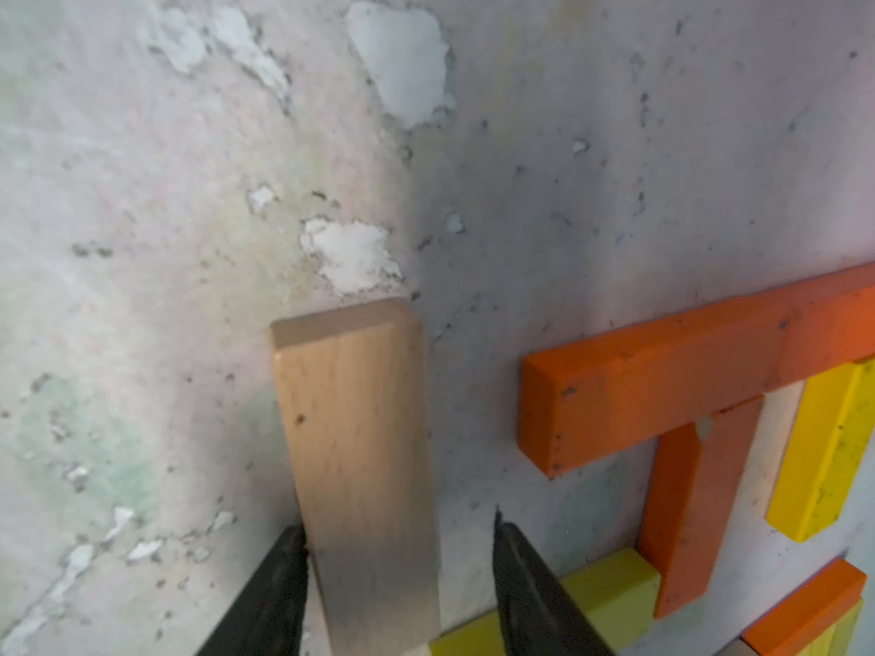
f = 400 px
**Question:** How far forward is the yellow block near [844, 393], measured from the fingertips along where the gripper points?
**Answer:** about 0.07 m

**Question:** How far forward along the tool axis does the orange block near [703, 452] sit relative to the gripper's fingertips?
**Answer:** about 0.04 m

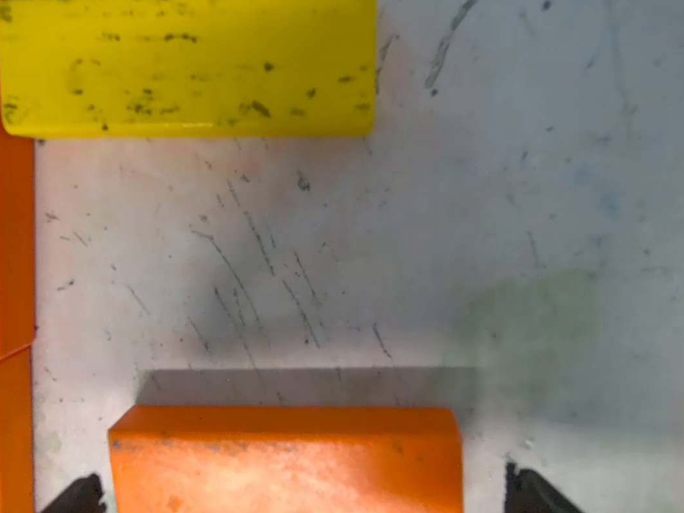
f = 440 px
**Question:** How far forward is the orange block near [251, 475], measured from the fingertips along where the gripper points?
**Answer:** about 0.01 m

**Question:** How far forward along the tool axis does the yellow block near [217, 59] sit relative to the gripper's fingertips?
**Answer:** about 0.04 m

